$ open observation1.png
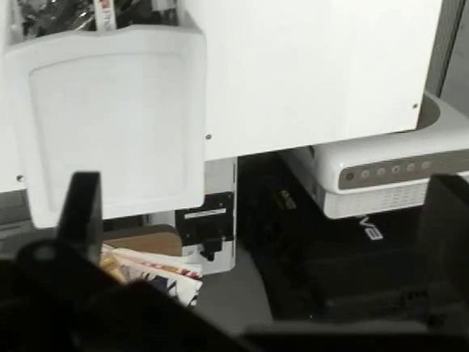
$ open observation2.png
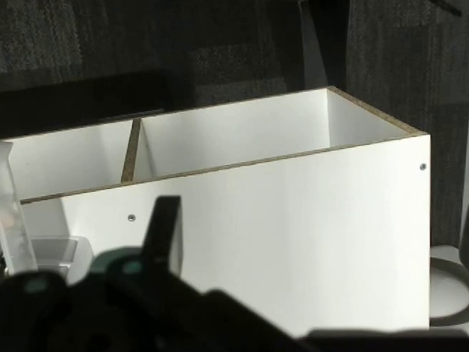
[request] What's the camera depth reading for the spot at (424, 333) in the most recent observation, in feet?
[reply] 0.3 feet
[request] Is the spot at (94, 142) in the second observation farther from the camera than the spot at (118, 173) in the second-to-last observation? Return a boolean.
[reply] True
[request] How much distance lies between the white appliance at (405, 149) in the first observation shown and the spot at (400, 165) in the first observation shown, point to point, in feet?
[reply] 0.1 feet
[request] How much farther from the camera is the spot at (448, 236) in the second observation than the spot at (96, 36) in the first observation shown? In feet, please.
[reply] 3.6 feet
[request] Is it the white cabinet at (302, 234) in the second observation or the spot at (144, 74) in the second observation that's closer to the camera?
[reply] The white cabinet at (302, 234) in the second observation
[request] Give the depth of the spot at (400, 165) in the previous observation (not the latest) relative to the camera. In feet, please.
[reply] 4.2 feet
